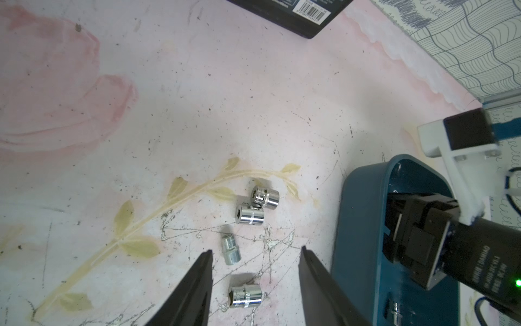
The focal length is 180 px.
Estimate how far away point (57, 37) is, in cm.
14.6
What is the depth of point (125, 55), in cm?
16.4
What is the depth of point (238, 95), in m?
0.207
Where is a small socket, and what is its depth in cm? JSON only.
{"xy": [250, 215], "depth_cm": 17.9}
